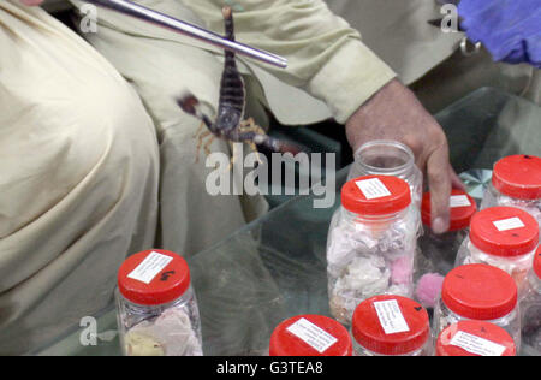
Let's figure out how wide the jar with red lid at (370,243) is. 73 millimetres.
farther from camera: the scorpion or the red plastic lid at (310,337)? The scorpion.
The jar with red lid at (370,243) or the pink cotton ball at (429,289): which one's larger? The jar with red lid.
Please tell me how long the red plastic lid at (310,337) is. 57 millimetres.
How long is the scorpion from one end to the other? 145 millimetres.
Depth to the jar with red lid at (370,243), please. 817 millimetres.
